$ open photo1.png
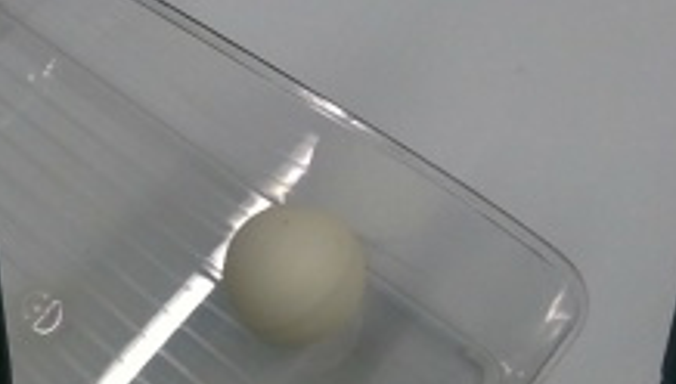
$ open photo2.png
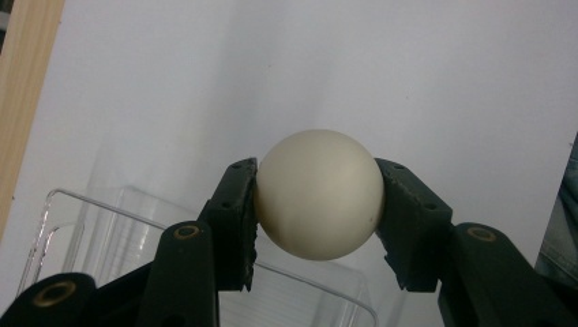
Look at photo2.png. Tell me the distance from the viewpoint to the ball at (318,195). ~6.9 cm
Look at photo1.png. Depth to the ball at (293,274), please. ~17.4 cm
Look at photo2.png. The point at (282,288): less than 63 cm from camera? yes
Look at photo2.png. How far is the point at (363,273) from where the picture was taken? ~25.4 cm
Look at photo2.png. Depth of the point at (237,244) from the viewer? ~6.6 cm
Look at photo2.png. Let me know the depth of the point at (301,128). ~26.5 cm
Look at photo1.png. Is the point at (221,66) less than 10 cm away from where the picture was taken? no
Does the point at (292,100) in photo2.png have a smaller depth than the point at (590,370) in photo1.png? no
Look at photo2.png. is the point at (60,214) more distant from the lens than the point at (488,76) yes
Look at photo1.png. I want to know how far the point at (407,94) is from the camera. ~24.3 cm
